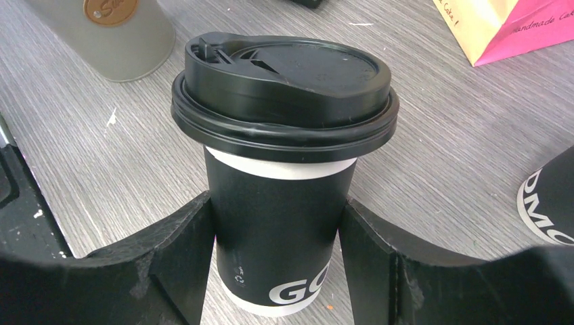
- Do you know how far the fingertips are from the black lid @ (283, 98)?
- 76 millimeters
